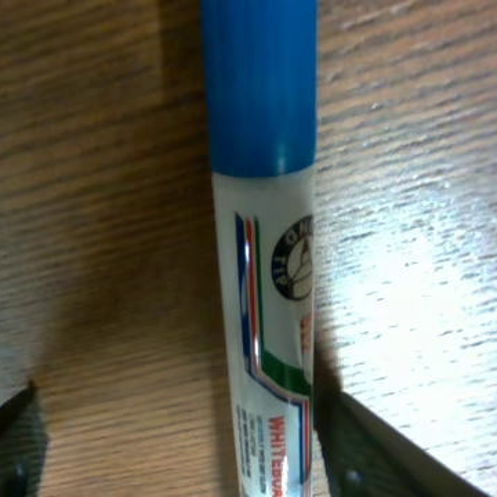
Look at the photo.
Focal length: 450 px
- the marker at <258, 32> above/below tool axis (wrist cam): 72 millimetres up.
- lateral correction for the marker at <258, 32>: 9 millimetres right.
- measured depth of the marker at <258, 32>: 54 millimetres.
